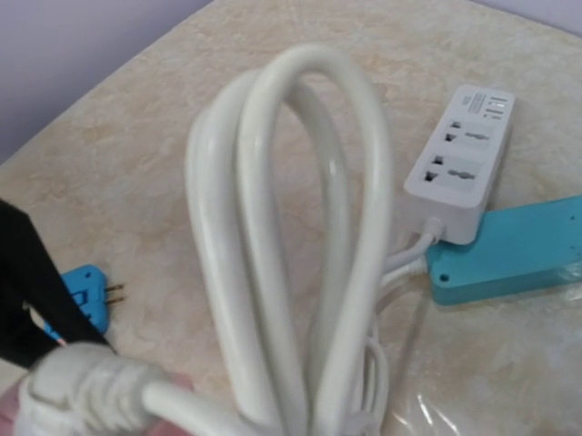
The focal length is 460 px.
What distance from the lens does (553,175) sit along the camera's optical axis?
0.33 meters

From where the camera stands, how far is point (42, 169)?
0.51m

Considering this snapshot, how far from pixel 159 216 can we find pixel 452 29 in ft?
1.19

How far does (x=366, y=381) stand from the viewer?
0.28m

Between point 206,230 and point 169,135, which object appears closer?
point 206,230

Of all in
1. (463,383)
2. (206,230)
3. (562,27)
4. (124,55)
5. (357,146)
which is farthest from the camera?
(124,55)

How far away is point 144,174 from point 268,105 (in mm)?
391

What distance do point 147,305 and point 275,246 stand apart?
0.30m

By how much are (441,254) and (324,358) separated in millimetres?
219

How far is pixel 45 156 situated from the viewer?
52.0cm

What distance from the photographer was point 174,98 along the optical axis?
51.1 cm

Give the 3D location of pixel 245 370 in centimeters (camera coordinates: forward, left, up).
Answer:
(7.8, 0.7, -2.6)

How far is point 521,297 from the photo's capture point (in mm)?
288

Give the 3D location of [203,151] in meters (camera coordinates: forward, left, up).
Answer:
(0.083, 0.015, 0.012)

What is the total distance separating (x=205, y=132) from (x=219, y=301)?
3.1 cm

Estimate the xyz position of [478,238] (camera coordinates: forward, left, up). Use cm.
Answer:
(28.8, -12.5, -1.3)

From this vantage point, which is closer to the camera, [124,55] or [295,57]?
[295,57]

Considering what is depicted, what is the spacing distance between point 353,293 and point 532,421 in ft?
0.74

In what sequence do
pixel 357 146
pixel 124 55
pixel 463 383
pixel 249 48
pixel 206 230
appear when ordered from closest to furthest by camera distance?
pixel 206 230 < pixel 463 383 < pixel 357 146 < pixel 249 48 < pixel 124 55

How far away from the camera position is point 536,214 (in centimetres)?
28.6

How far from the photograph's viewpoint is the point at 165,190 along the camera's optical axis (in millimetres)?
430

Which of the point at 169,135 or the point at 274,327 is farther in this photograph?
the point at 169,135

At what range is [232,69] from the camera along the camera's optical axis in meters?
0.52
